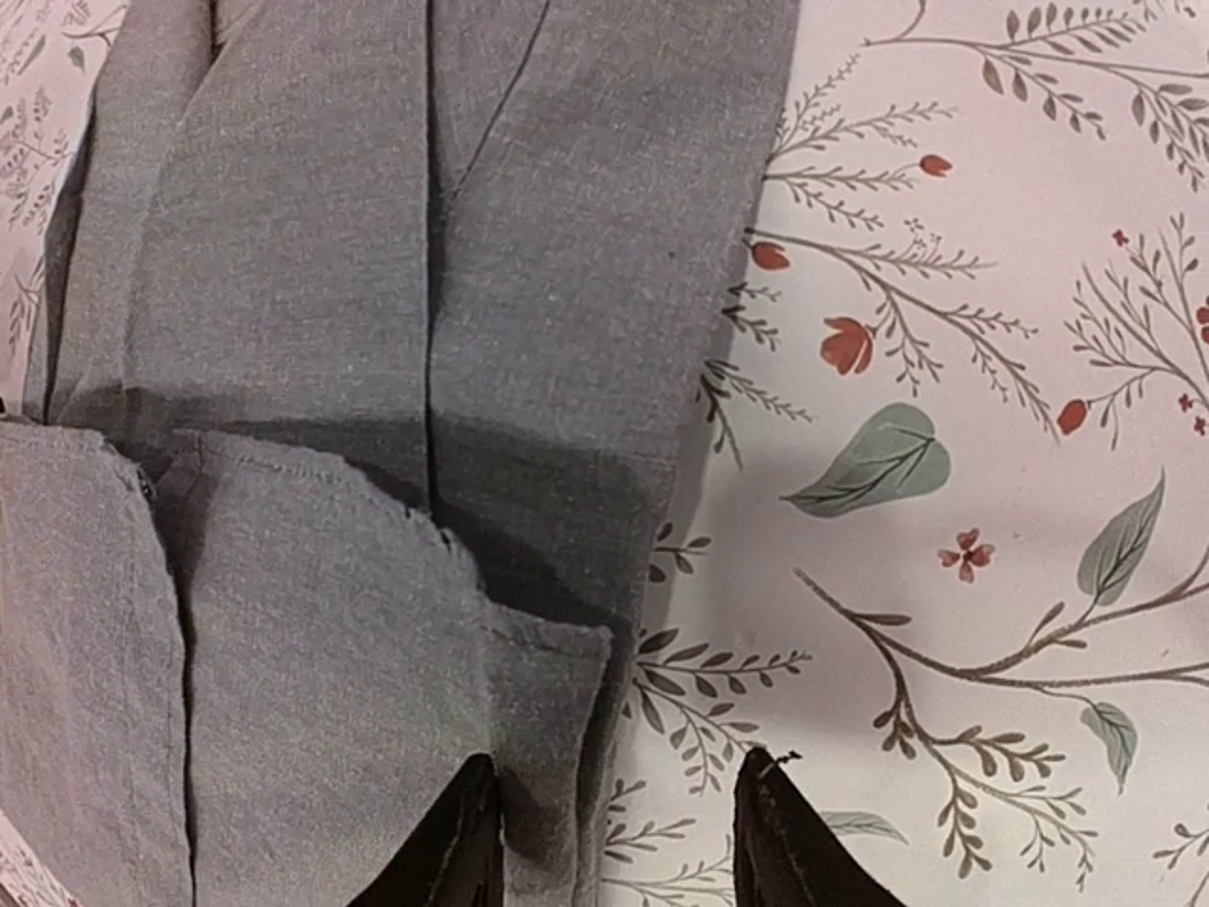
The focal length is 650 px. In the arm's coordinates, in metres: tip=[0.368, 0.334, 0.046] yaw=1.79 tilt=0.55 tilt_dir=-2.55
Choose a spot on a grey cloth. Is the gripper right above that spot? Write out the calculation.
Grey cloth: pixel (89, 624)
Going straight down, the gripper lands at: (653, 707)
Error right in the picture ≈ -0.147 m
Error up in the picture ≈ 0.011 m
Picture right, in the arm's axes = (cos(yaw), sin(yaw)) = (cos(1.79), sin(1.79)) = (-0.217, 0.976)
Picture up, in the arm's axes = (-sin(yaw), cos(yaw)) = (-0.976, -0.217)
Move = error right × picture right + error up × picture up = -0.147 × (-0.217, 0.976) + 0.011 × (-0.976, -0.217) = (0.021, -0.146) m
New position = tip + move = (0.368, 0.334) + (0.021, -0.146) = (0.389, 0.188) m
Length of the move = √(0.021² + (-0.146)²) = 0.148 m
Lined up (within 0.02 m)? 0.148 ≥ 0.02, so no
